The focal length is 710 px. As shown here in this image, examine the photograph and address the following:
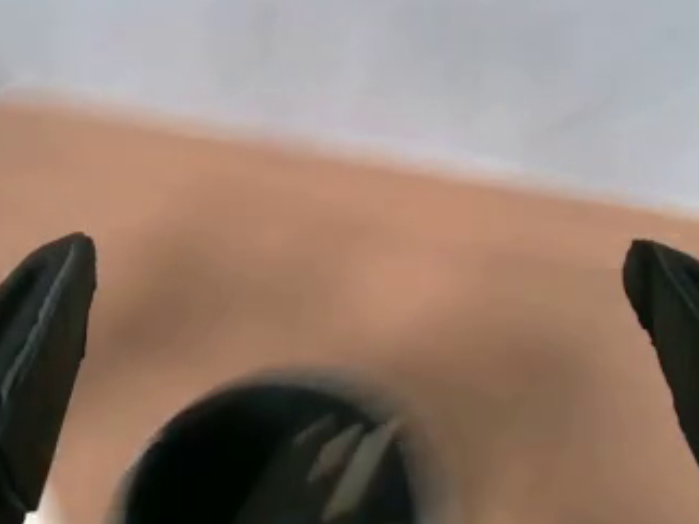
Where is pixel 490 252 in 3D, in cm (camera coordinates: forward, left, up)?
(68.5, -13.3, 0.9)

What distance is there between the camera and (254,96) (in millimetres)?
825

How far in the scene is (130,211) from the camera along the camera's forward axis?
33.53 inches

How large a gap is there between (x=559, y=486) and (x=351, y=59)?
448 millimetres

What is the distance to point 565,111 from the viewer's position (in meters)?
0.641

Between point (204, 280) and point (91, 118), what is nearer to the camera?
point (204, 280)

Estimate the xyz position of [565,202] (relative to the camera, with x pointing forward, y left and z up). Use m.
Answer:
(0.691, -0.206, 0.057)

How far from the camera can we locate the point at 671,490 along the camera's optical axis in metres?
0.482

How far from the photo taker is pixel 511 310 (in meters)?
0.630

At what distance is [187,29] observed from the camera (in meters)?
0.801

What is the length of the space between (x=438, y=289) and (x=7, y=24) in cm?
72.9

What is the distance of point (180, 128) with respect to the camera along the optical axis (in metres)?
0.932

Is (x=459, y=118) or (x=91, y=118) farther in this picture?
(x=91, y=118)

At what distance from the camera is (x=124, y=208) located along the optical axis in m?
0.857

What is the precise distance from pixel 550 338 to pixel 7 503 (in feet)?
1.822

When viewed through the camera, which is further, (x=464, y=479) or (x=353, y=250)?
(x=353, y=250)

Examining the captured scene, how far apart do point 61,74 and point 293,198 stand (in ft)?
1.440
